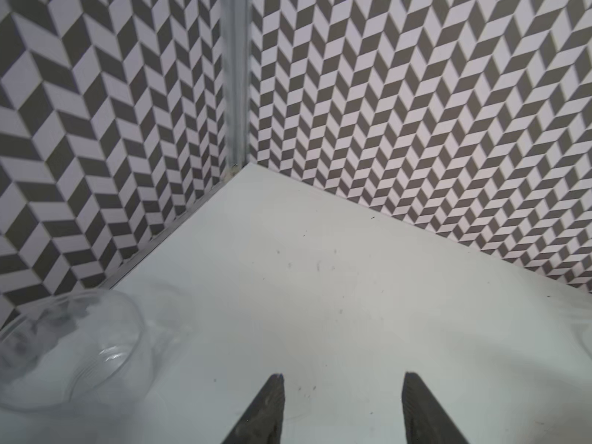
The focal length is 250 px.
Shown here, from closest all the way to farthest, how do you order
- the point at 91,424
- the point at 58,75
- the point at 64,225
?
the point at 91,424 → the point at 58,75 → the point at 64,225

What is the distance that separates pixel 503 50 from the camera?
31.7cm

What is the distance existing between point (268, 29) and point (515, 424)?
59.6 cm

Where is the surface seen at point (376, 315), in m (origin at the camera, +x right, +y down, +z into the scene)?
(0.111, 0.120, 0.322)

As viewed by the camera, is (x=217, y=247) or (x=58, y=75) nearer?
(x=58, y=75)

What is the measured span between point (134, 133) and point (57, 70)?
3.55 inches

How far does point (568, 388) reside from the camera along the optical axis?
278mm

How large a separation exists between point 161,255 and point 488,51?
50.4 cm

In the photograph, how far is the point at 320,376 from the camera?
0.851 feet

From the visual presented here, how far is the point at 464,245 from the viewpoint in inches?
19.26

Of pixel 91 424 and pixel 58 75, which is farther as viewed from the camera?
pixel 58 75

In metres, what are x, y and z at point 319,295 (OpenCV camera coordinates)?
(0.034, 0.095, 0.333)

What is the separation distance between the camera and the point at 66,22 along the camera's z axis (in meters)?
0.243

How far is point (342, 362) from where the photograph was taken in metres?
0.273

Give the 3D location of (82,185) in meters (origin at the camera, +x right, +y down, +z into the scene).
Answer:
(-0.222, -0.034, 0.297)

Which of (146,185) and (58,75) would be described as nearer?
(58,75)

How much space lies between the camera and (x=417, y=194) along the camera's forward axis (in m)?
0.473

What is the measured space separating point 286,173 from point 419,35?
0.315m

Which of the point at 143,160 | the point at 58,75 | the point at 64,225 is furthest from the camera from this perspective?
the point at 143,160

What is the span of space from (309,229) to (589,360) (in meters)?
0.473

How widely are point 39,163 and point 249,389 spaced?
27.1cm

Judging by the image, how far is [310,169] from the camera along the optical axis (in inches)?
20.41

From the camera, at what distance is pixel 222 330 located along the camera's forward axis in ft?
0.924
